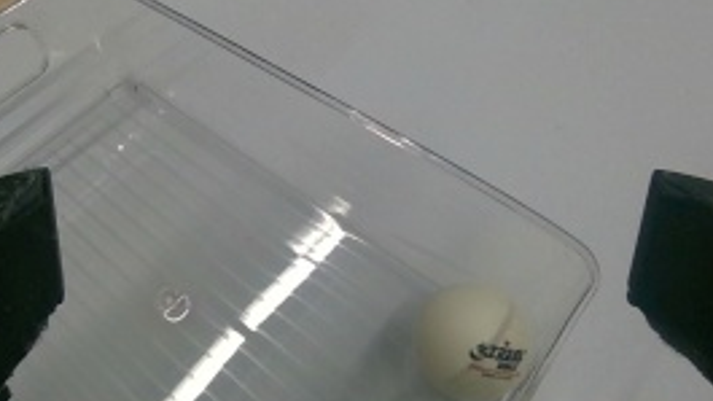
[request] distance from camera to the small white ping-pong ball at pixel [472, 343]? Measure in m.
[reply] 0.191 meters
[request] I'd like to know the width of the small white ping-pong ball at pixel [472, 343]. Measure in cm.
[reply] 3.6 centimeters
